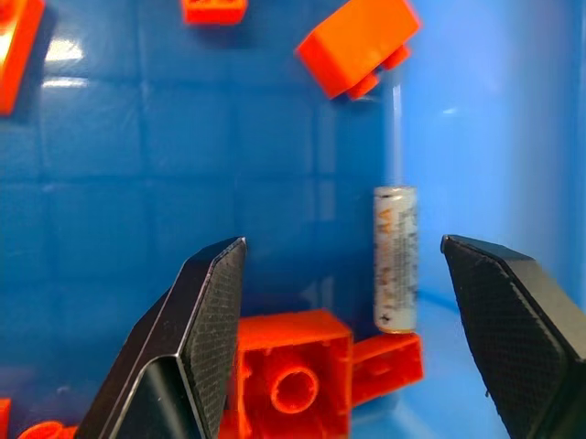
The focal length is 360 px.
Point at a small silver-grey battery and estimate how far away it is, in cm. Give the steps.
Location: (396, 258)
Edges: (396, 186), (396, 333)
Span in the image = 333 - 186 = 147 px
Real span ≈ 4.8 cm
Distance = focal length × real span / span in the image = 360 × 4.8 / 147 = 11.8 cm
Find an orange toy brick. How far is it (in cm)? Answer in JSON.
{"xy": [295, 370], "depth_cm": 10.3}
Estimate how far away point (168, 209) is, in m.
0.11
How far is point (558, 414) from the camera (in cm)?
6.0
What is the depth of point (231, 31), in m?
0.11
